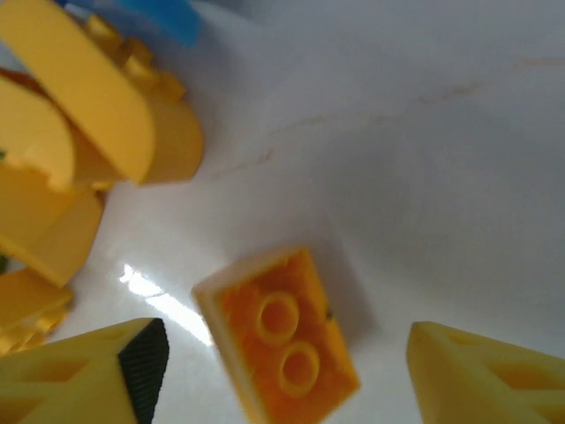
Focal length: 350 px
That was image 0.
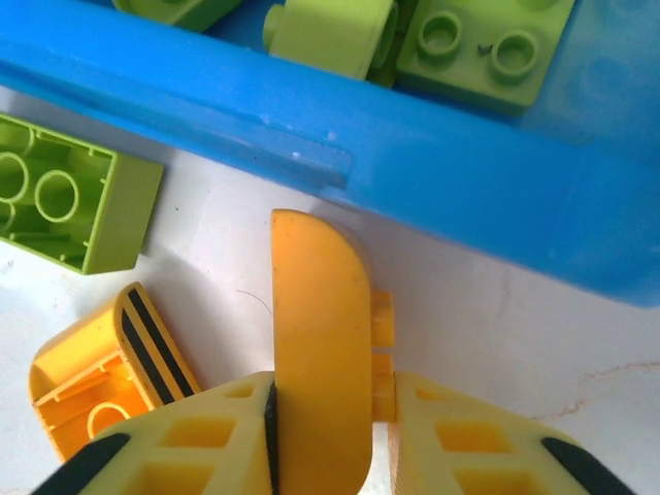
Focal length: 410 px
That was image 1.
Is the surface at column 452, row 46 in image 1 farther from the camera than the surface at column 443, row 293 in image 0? No.
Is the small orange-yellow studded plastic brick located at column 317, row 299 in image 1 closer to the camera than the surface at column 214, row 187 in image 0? Yes.
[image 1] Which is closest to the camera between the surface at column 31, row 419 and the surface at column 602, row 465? The surface at column 602, row 465.
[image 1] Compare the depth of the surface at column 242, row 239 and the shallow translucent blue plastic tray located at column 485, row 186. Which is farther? The surface at column 242, row 239.
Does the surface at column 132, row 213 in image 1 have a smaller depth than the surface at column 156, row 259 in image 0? Yes.
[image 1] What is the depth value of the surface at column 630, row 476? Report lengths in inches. 3.8 inches.
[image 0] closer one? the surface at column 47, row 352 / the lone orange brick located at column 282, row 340 The surface at column 47, row 352.
